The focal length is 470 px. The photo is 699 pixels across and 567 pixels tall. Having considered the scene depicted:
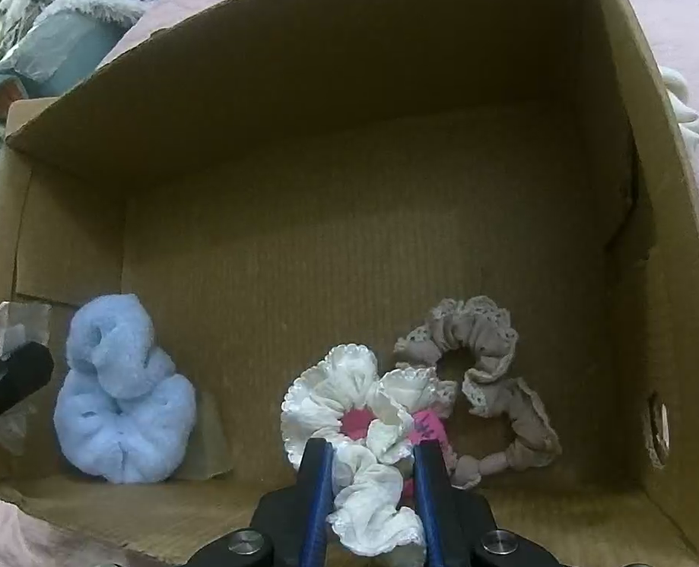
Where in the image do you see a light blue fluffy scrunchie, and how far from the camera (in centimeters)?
[122,403], 19.8 centimeters

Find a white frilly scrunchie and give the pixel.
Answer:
(358, 411)

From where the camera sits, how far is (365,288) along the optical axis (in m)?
0.209

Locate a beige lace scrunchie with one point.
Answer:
(480,388)

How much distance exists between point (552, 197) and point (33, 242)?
0.855 ft

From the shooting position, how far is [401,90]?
197 mm

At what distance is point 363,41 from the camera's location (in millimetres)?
165

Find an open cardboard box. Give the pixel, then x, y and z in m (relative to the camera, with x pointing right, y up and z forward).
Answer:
(351, 61), at (0.000, 0.092, 0.178)

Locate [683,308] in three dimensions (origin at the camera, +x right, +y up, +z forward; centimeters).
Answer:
(7.9, -0.4, 9.0)

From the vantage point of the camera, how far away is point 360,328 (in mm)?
205

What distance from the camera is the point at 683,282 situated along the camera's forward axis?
89 millimetres

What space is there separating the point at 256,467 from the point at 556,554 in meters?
0.149

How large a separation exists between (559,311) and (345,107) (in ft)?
0.436

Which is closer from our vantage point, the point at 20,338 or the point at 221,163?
the point at 20,338

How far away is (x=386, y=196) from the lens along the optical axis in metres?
0.215

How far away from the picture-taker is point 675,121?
0.082m

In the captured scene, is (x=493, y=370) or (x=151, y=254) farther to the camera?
(x=151, y=254)

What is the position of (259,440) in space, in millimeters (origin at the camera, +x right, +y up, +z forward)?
(-43, -73, 210)

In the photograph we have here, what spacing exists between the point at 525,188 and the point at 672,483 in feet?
0.441

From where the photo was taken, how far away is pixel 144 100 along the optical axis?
191 millimetres

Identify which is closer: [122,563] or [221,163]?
[122,563]
